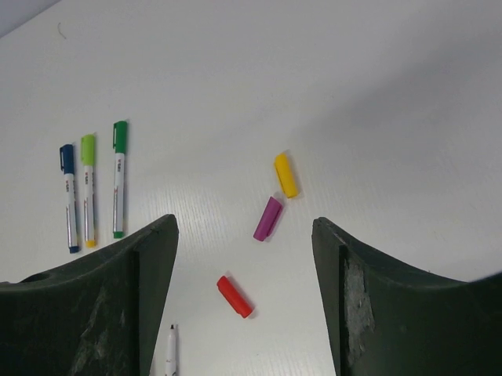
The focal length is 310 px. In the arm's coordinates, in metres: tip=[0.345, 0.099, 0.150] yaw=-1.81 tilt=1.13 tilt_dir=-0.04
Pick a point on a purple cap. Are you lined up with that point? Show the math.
Purple cap: at (274, 207)
Spot straight below the gripper: (310, 234)
Offset right in the picture ≈ -0.031 m
Offset up in the picture ≈ 0.025 m
Picture right, in the arm's axes = (cos(yaw), sin(yaw)) = (cos(-1.81), sin(-1.81)) = (-0.237, -0.972)
Picture up, in the arm's axes = (-sin(yaw), cos(yaw)) = (0.972, -0.237)
Move = offset right · picture right + offset up · picture up = -0.031 · (-0.237, -0.972) + 0.025 · (0.972, -0.237) = (0.032, 0.024) m
Target = tip + move = (0.345, 0.099) + (0.032, 0.024) = (0.377, 0.123) m
Length of the move = √(0.032² + 0.024²) = 0.040 m
Lined up (within 0.02 m)? 0.040 ≥ 0.02, so no
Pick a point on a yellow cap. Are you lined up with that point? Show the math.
Yellow cap: at (285, 174)
Spot straight below the gripper: (310, 234)
Offset right in the picture ≈ -0.021 m
Offset up in the picture ≈ 0.056 m
Picture right, in the arm's axes = (cos(yaw), sin(yaw)) = (cos(-1.81), sin(-1.81)) = (-0.237, -0.972)
Picture up, in the arm's axes = (-sin(yaw), cos(yaw)) = (0.972, -0.237)
Move = offset right · picture right + offset up · picture up = -0.021 · (-0.237, -0.972) + 0.056 · (0.972, -0.237) = (0.059, 0.007) m
Target = tip + move = (0.345, 0.099) + (0.059, 0.007) = (0.404, 0.106) m
Length of the move = √(0.059² + 0.007²) = 0.059 m
Lined up (within 0.02 m)? 0.059 ≥ 0.02, so no
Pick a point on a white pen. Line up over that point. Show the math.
White pen: at (171, 338)
Spot straight below the gripper: (310, 234)
Offset right in the picture ≈ -0.138 m
Offset up in the picture ≈ -0.100 m
Picture right, in the arm's axes = (cos(yaw), sin(yaw)) = (cos(-1.81), sin(-1.81)) = (-0.237, -0.972)
Picture up, in the arm's axes = (-sin(yaw), cos(yaw)) = (0.972, -0.237)
Move = offset right · picture right + offset up · picture up = -0.138 · (-0.237, -0.972) + (-0.100) · (0.972, -0.237) = (-0.064, 0.158) m
Target = tip + move = (0.345, 0.099) + (-0.064, 0.158) = (0.281, 0.257) m
Length of the move = √((-0.064)² + 0.158²) = 0.170 m
Lined up already (within 0.02 m)? 0.170 ≥ 0.02, so no
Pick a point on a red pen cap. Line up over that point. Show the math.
Red pen cap: at (234, 298)
Spot straight below the gripper: (310, 234)
Offset right in the picture ≈ -0.071 m
Offset up in the picture ≈ -0.056 m
Picture right, in the arm's axes = (cos(yaw), sin(yaw)) = (cos(-1.81), sin(-1.81)) = (-0.237, -0.972)
Picture up, in the arm's axes = (-sin(yaw), cos(yaw)) = (0.972, -0.237)
Move = offset right · picture right + offset up · picture up = -0.071 · (-0.237, -0.972) + (-0.056) · (0.972, -0.237) = (-0.038, 0.082) m
Target = tip + move = (0.345, 0.099) + (-0.038, 0.082) = (0.307, 0.181) m
Length of the move = √((-0.038)² + 0.082²) = 0.090 m
Lined up already (within 0.02 m)? 0.090 ≥ 0.02, so no
